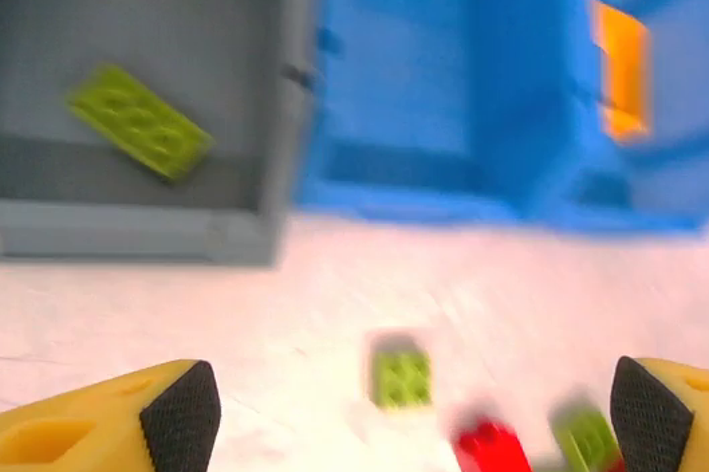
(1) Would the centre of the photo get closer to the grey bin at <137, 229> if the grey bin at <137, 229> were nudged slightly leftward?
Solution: No
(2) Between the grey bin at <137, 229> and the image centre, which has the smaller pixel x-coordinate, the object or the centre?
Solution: The object
